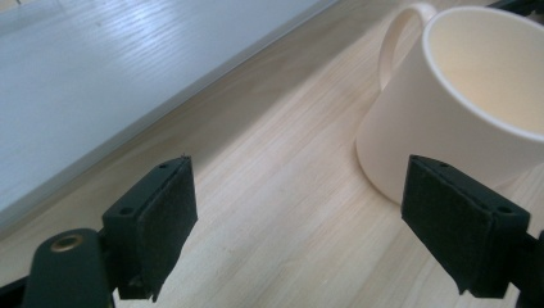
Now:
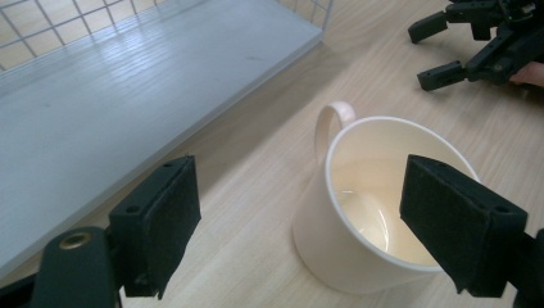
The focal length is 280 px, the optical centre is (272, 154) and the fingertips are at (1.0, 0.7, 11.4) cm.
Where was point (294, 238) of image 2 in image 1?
[358, 158]
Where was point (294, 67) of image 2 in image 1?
[343, 4]
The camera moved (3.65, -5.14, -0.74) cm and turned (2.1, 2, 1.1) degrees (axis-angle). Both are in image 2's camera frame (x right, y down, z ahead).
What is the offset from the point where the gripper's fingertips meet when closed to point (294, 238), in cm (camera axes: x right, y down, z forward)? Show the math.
In image 1: (358, 158)
Lens distortion: small
Corrected for the turn = (358, 158) rotated by (-2.1, -2, -1.1) degrees = (348, 167)
Parallax in y = 167 - 238 = -71 px
Pixels from centre = 167 - 154 = 13 px
Depth = (focal length · move down - pixels from centre · move ahead) / parallax = (280 · (-5.14) - 13 · (-0.74)) / (-71) = (-1439.2 - (-9.62)) / (-71) = -1429.58 / (-71) = 20.1 cm
Right of the camera = (x - centre x) · depth / focal length = (294 - 272) · 20.1 / 280 = 1.6 cm
Down from the camera = (y - centre y) · depth / focal length = (238 - 154) · 20.1 / 280 = 6.0 cm
Offset = (right, down, depth) - fingertips = (1.6, 6.0, 20.1) - (1.0, 0.7, 11.4) = (0.6, 5.3, 8.7) cm
Would closing now pinch that exact spot? no
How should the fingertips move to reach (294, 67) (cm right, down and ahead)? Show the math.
In image 1: (343, 4)
Lens distortion: small
Corrected for the turn = (343, 4) rotated by (-2.1, -2, -1.1) degrees = (329, 17)
Parallax in y = 17 - 67 = -50 px
Pixels from centre = 17 - 154 = -137 px
Depth = (focal length · move down - pixels from centre · move ahead) / parallax = (280 · (-5.14) - (-137) · (-0.74)) / (-50) = (-1439.2 - 101.38) / (-50) = -1540.58 / (-50) = 30.8 cm
Right of the camera = (x - centre x) · depth / focal length = (294 - 272) · 30.8 / 280 = 2.4 cm
Down from the camera = (y - centre y) · depth / focal length = (67 - 154) · 30.8 / 280 = -9.6 cm
Offset = (right, down, depth) - fingertips = (2.4, -9.6, 30.8) - (1.0, 0.7, 11.4) = (1.4, -10.3, 19.4) cm
Would closing now pinch that exact spot? no
